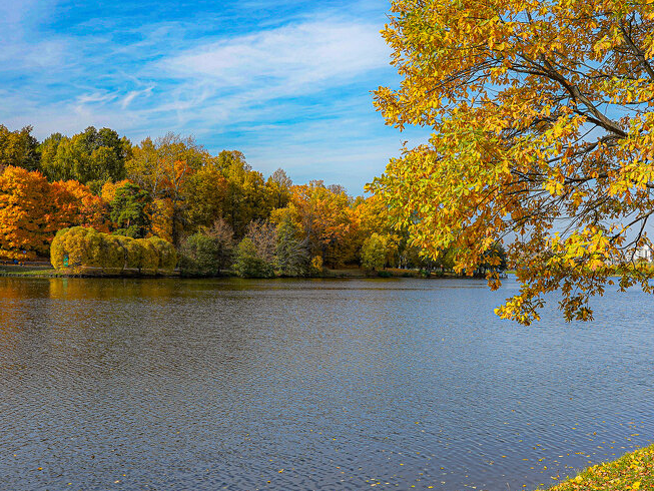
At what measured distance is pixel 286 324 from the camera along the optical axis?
38013mm

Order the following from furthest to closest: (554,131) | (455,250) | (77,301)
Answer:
(77,301)
(455,250)
(554,131)

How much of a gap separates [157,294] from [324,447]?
45179 millimetres

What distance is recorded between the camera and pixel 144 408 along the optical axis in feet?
59.2

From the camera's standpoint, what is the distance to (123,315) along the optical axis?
39.9m

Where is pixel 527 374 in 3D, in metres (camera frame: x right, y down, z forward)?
(7.58, 4.87, 23.55)

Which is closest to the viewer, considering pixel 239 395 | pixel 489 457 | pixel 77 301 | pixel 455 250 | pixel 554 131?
pixel 554 131

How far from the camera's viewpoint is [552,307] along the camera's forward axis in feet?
189

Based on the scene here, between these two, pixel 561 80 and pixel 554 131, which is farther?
pixel 561 80

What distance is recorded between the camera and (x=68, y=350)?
1059 inches

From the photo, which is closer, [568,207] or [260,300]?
[568,207]

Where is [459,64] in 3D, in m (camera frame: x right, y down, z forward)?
(2.43, -3.29, 11.63)

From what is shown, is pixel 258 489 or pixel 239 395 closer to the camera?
pixel 258 489

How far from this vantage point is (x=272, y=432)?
15.9 m

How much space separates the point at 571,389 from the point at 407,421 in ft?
24.0

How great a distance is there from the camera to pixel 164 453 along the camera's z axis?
1430cm

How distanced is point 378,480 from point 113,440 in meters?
6.61

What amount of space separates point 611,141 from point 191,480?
1054 centimetres

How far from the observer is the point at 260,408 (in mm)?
18283

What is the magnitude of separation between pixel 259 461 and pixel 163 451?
7.66 feet

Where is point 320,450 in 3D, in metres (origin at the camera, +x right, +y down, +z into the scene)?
(-0.12, 4.72, 14.47)

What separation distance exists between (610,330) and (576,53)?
101 ft

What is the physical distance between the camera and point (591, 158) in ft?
38.4
